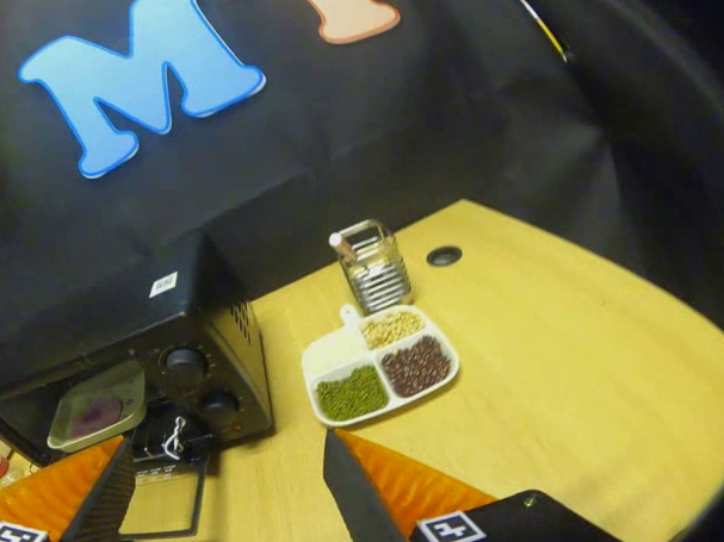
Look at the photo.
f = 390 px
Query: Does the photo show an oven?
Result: Yes.
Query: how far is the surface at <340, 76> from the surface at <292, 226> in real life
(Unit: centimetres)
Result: Approximately 29.2 cm.
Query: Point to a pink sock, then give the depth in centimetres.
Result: No pink sock in view, so I can't say.
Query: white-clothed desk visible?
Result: No.
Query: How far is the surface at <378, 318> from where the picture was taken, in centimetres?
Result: Approximately 46.2 cm.
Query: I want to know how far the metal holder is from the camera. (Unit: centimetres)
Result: Approximately 48.2 cm.
